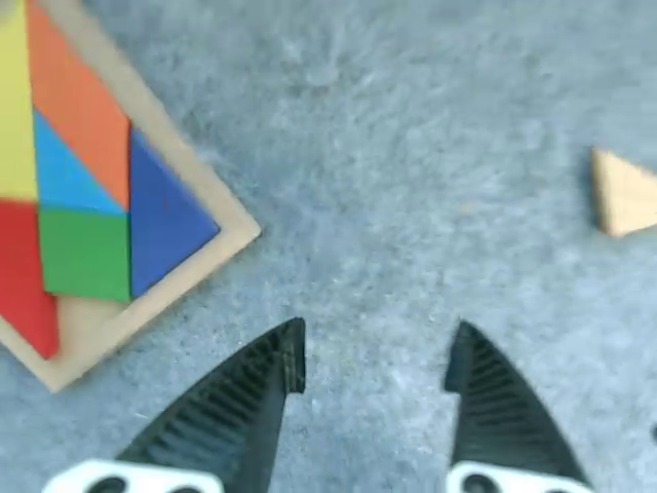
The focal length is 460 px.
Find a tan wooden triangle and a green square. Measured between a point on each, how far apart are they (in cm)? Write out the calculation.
Tan wooden triangle: pixel (626, 187), depth: about 15.9 cm
Green square: pixel (85, 243), depth: about 18.1 cm
Offset across the image: about 19.8 cm
Depth offset = 18.1 - 15.9 = 2.2 cm
Distance = sqrt(offset across the image^2 + depth offset^2) = sqrt(19.8^2 + 2.2^2) = 19.9 cm
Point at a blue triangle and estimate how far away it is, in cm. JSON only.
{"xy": [67, 185], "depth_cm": 17.4}
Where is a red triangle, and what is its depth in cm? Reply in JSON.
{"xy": [28, 307], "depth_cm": 19.1}
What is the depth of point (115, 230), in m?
0.18
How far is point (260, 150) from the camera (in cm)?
17.4
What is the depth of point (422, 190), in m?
0.17
